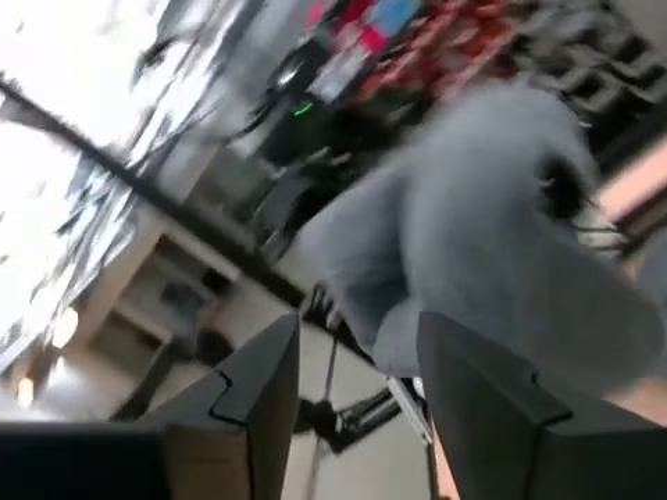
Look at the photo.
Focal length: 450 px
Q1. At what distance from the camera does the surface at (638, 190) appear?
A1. 79.2 centimetres.

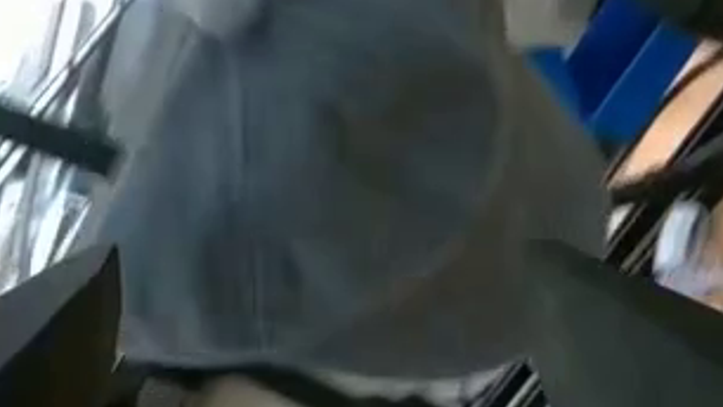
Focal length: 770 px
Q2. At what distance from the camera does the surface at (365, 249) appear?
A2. 18.8 centimetres.

